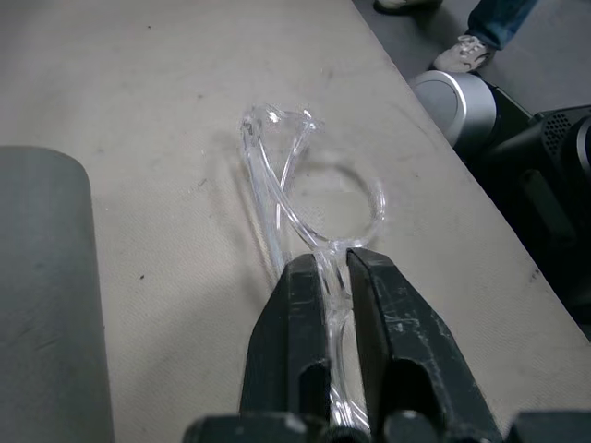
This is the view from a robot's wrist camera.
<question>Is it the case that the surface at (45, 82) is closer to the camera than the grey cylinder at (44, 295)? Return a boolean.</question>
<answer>False</answer>
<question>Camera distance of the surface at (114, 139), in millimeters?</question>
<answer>165 mm</answer>
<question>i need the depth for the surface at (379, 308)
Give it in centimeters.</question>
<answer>7.0 cm</answer>
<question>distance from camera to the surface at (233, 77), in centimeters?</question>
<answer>18.9 cm</answer>
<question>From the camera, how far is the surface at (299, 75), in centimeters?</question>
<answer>19.5 cm</answer>
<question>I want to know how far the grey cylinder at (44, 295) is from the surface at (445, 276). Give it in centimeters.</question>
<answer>14.5 cm</answer>
